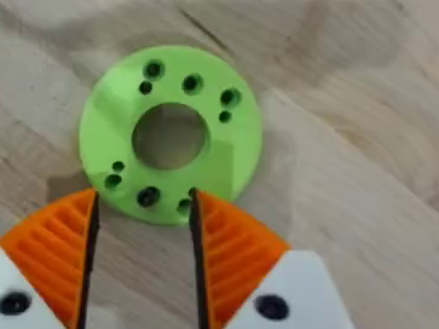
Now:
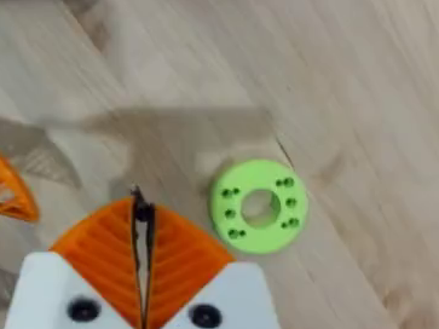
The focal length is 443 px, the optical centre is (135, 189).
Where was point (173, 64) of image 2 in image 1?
out of view
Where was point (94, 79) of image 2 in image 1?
out of view
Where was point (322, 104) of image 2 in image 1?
out of view
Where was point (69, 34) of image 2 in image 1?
out of view
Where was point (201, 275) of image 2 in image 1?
on the gripper
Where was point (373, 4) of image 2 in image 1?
out of view
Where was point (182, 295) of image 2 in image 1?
on the gripper
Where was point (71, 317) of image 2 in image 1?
on the gripper
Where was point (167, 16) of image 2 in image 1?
out of view
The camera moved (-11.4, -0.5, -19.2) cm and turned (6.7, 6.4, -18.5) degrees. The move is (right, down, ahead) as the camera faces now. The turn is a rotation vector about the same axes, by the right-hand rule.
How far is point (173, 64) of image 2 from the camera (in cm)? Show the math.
Match in image 1: out of view, so can't triangulate
Depth ≈ 40.2 cm
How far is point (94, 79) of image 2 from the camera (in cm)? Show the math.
Match in image 1: out of view, so can't triangulate
Depth ≈ 40.2 cm
